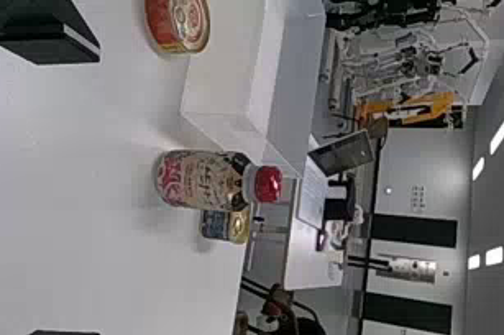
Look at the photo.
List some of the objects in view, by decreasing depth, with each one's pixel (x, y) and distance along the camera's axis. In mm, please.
1. black chair: [335, 209]; 1620 mm
2. white desk: [302, 266]; 1411 mm
3. computer monitor: [355, 150]; 1370 mm
4. white box: [214, 46]; 417 mm
5. red tin can: [178, 27]; 362 mm
6. soy sauce bottle: [227, 181]; 355 mm

